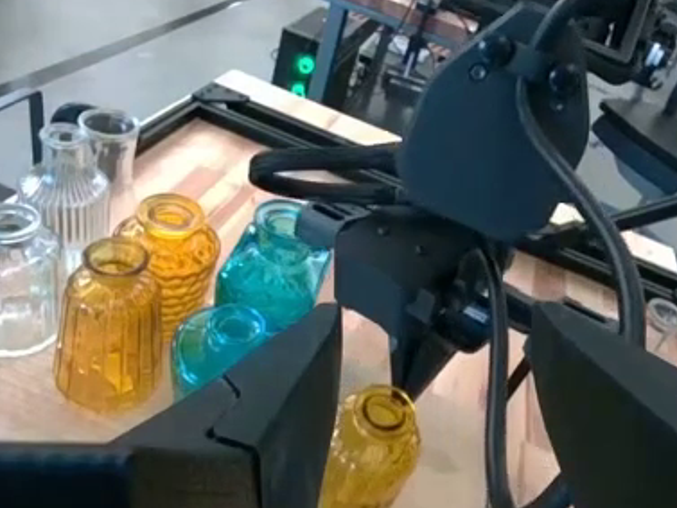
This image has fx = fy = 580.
> Which way should the gripper move sideways to line up with the teal vase located at 270,279, left or right?
left
> Against the amber-yellow vase located at 106,361, is the teal vase located at 270,279 positioned right or left in this shot?
right
> To get the teal vase located at 270,279 onto the amber-yellow vase located at 106,361, is the required image direction down or up?
down
> Direction check: does moving the teal vase located at 270,279 to the amber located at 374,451 mean going left or right in the image?
right
> Would the gripper fingertips undershoot the amber-yellow vase located at 106,361 given a forward move of 20 inches?
no
> What's the vertical direction in the image for the gripper to approach the amber?
down
